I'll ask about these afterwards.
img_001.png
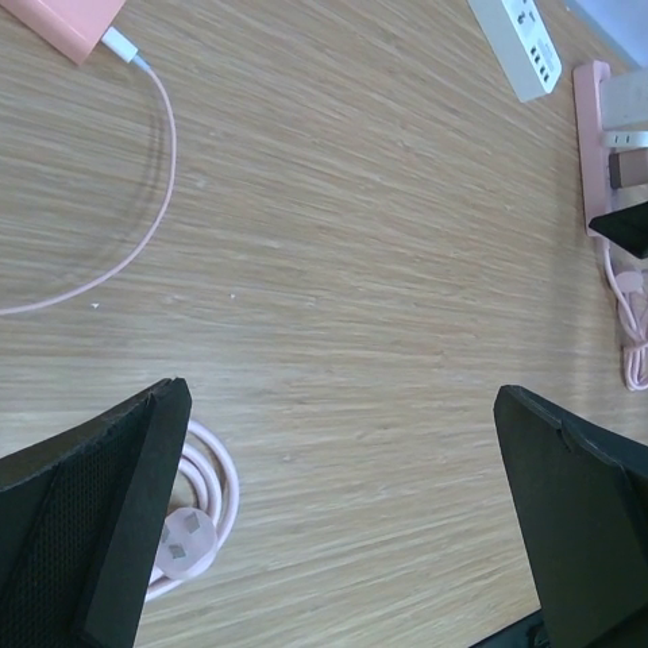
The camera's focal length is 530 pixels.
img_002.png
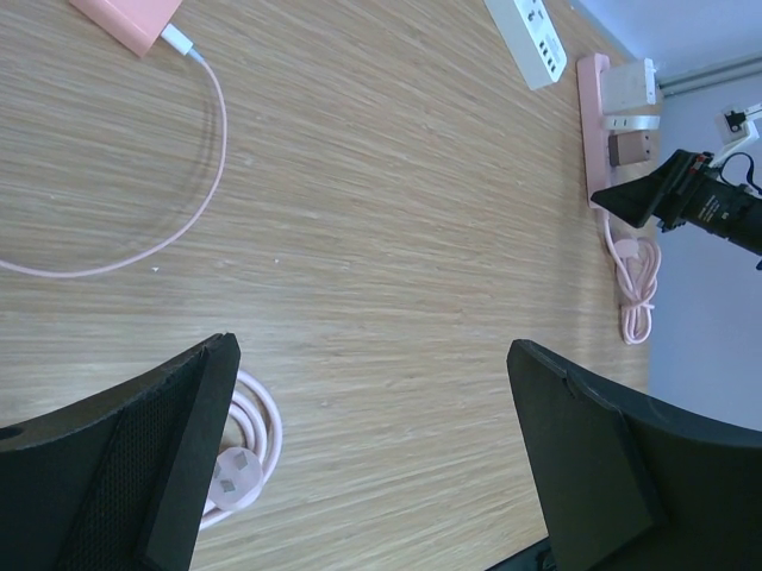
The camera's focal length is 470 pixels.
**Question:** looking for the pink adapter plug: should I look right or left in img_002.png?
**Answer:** Left.

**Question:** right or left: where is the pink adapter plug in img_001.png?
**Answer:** Left.

